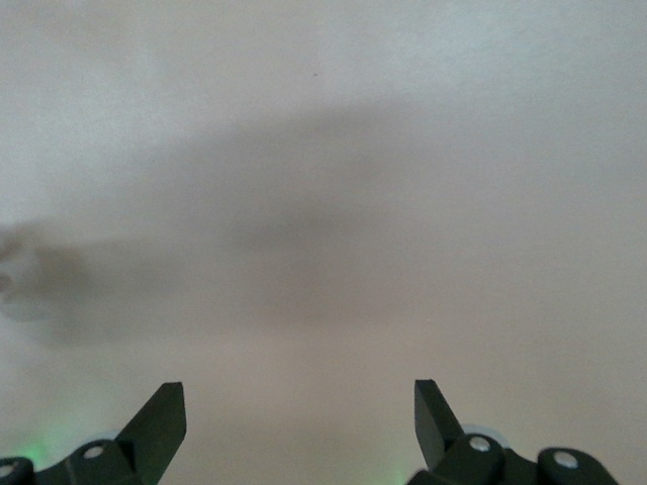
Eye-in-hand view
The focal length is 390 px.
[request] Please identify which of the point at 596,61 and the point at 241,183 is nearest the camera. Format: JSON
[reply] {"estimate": "point at 596,61"}
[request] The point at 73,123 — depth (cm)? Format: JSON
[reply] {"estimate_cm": 53}
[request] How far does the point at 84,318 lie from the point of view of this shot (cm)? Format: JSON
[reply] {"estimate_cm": 67}
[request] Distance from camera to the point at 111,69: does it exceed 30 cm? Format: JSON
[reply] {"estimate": true}
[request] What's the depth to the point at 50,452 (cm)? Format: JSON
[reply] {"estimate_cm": 82}
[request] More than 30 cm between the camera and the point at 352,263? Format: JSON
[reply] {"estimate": true}
